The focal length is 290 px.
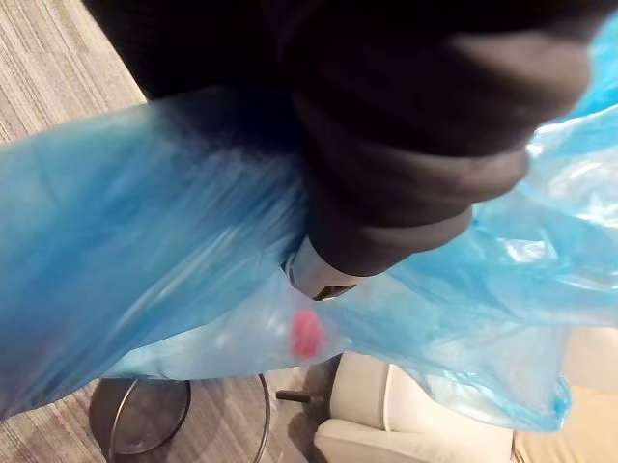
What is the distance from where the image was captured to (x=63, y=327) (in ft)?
0.32

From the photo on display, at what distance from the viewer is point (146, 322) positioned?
0.372 feet

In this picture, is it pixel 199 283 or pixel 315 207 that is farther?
pixel 199 283

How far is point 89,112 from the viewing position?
563 mm

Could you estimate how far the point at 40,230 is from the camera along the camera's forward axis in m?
0.09

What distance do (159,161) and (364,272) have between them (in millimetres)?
71

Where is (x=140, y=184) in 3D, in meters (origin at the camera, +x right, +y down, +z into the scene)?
(-0.052, -0.016, 0.086)

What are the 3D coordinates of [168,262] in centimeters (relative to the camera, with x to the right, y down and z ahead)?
(-5.2, 0.8, 10.2)

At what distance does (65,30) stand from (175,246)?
29.70 inches

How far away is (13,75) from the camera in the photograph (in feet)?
1.61

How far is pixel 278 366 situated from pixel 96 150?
6.43 inches

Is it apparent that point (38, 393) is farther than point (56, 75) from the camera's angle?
No

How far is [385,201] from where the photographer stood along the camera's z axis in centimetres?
6.5

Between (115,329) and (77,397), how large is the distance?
55.3 centimetres

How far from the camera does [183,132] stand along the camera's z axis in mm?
81

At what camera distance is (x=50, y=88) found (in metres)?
0.53

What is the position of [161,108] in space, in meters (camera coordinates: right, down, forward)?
(-0.041, -0.034, 0.077)

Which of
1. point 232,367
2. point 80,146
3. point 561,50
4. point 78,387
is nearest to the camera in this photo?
point 561,50

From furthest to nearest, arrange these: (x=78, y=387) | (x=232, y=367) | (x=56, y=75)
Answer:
1. (x=56, y=75)
2. (x=232, y=367)
3. (x=78, y=387)

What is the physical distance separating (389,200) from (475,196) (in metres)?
0.02

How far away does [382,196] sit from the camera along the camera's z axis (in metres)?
0.06

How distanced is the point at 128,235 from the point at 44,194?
23 millimetres

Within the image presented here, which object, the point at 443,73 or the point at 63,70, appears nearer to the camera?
the point at 443,73
